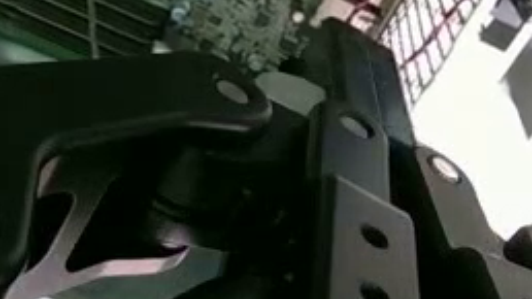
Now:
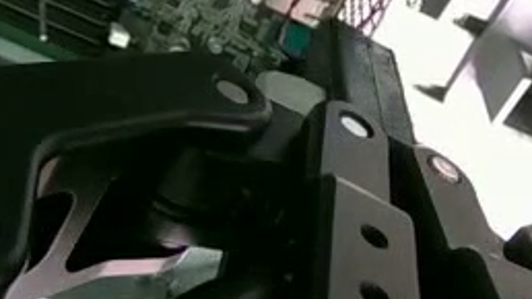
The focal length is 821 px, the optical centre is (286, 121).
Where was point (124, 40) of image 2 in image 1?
hidden
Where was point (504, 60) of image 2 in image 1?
out of view
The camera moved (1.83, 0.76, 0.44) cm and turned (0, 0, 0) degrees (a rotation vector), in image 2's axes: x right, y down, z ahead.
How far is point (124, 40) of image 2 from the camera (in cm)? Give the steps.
Same point in image 1: hidden, so can't triangulate
Depth ~ 35.8 cm
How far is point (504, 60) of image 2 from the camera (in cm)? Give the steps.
Same point in image 1: out of view, so can't triangulate
Depth ~ 37.7 cm
